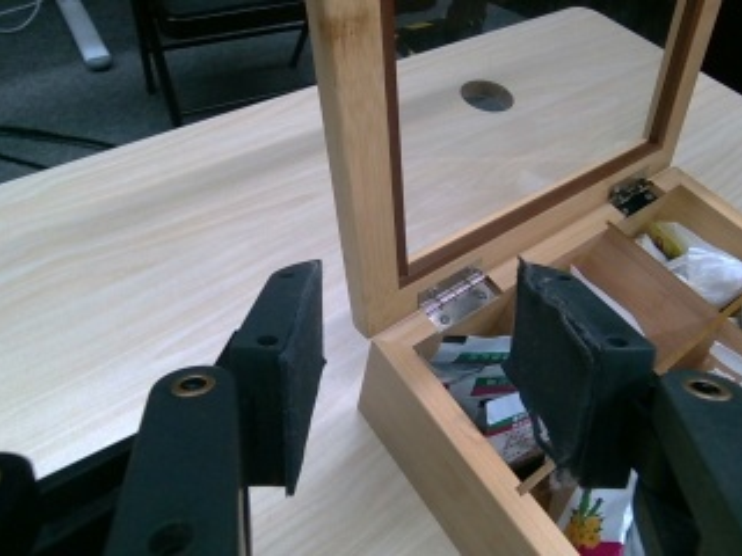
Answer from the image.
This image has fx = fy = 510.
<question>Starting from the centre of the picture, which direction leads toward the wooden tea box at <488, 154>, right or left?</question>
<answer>Right.</answer>
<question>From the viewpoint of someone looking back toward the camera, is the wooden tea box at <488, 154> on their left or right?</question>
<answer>Left.</answer>
